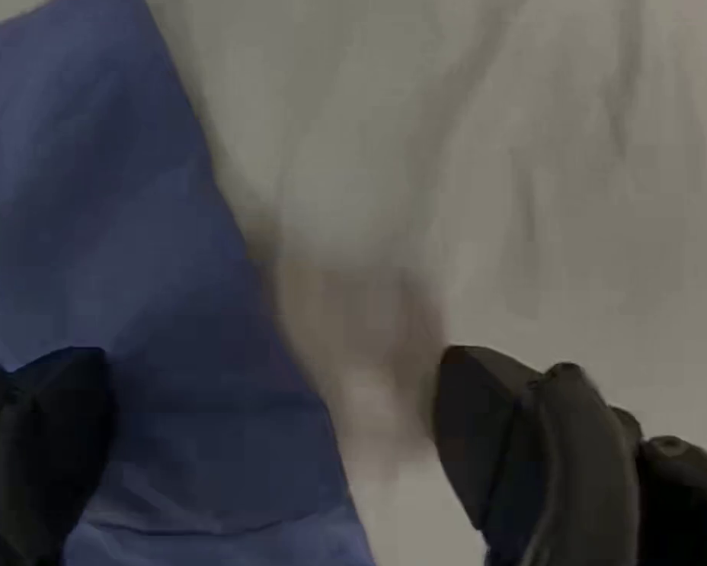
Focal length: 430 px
I want to know how far the point at (214, 76) is from the camera.
125 mm
I want to know how far the point at (289, 432) is from the camera.
109 mm
I want to know how far the point at (359, 339) is from the camera.
116 mm
